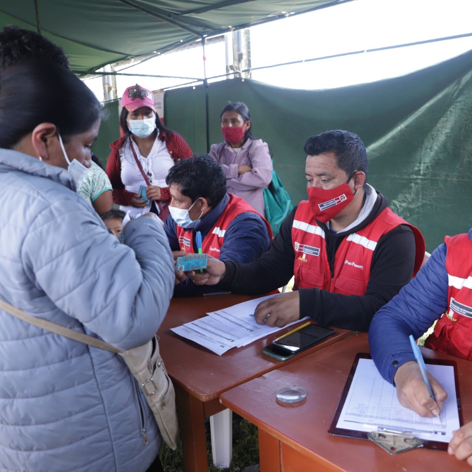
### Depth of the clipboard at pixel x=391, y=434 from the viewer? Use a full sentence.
The clipboard at pixel x=391, y=434 sits 41.9 inches from the camera.

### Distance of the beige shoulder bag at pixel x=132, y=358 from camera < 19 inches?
No

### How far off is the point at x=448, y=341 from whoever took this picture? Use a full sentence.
The scene depth at the point at x=448, y=341 is 58.1 inches.

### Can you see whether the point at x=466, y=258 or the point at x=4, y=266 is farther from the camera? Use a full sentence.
Ranking the point at x=466, y=258 and the point at x=4, y=266 by depth, the farther comes out as the point at x=466, y=258.

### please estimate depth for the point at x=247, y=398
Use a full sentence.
The point at x=247, y=398 has a depth from the camera of 47.2 inches.

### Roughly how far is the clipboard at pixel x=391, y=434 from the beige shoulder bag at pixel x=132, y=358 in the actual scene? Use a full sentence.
Taking depth into account, the clipboard at pixel x=391, y=434 and the beige shoulder bag at pixel x=132, y=358 are 20.2 inches apart.

